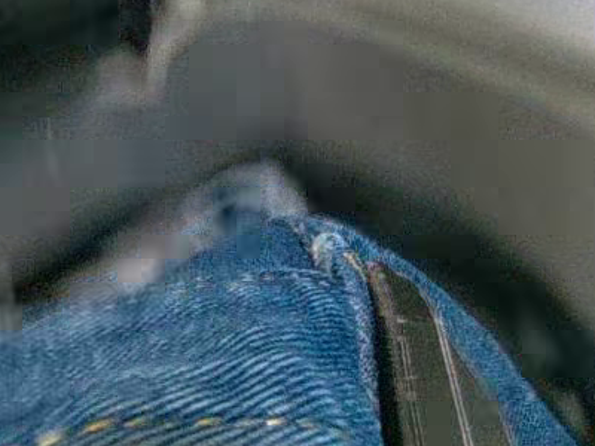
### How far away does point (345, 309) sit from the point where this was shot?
84mm

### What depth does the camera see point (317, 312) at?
81mm

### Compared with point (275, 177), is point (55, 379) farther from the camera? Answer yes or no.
no

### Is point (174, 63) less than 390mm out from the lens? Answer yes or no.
yes

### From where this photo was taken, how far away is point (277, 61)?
279mm

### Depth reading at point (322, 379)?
70mm

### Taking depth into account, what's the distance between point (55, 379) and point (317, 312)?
34mm

